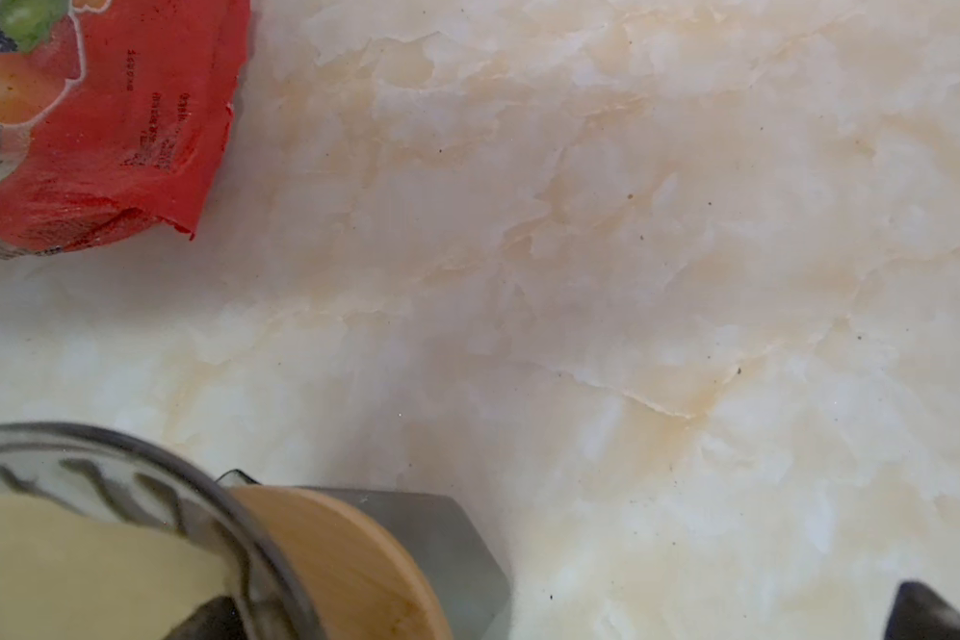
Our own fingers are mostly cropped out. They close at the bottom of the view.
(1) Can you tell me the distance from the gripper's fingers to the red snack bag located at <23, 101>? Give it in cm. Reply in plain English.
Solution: Roughly 30.4 cm.
